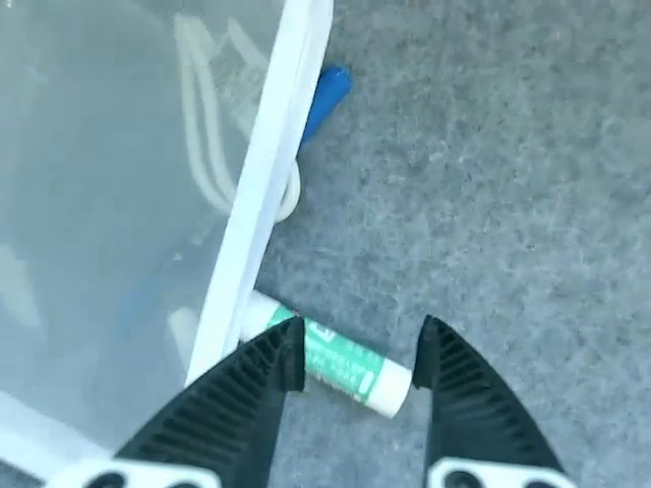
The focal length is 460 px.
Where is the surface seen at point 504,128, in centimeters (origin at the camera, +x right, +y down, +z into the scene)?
(6.9, -4.8, 19.2)

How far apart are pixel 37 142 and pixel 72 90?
2.8 cm

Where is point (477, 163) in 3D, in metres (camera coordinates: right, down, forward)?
(0.059, -0.034, 0.193)

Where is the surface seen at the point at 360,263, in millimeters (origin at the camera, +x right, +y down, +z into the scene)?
(10, 8, 195)

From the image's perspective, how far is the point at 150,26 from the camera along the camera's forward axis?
199mm

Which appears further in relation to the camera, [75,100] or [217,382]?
[75,100]

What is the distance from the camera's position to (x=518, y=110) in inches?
7.56

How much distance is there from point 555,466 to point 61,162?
0.21 m

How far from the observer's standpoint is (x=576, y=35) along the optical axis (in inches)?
7.52

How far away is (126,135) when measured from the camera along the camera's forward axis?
19.9 centimetres

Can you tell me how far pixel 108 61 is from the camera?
0.20m

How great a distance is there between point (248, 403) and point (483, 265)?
129mm

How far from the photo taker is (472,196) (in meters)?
0.19

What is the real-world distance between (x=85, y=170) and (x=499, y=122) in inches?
7.00

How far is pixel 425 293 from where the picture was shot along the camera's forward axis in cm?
19.4

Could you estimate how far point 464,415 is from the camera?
0.09 m

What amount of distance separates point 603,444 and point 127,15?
27.3 centimetres

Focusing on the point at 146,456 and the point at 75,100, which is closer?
the point at 146,456

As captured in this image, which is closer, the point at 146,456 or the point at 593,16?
the point at 146,456

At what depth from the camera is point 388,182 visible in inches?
7.64

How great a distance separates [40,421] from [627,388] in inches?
9.94
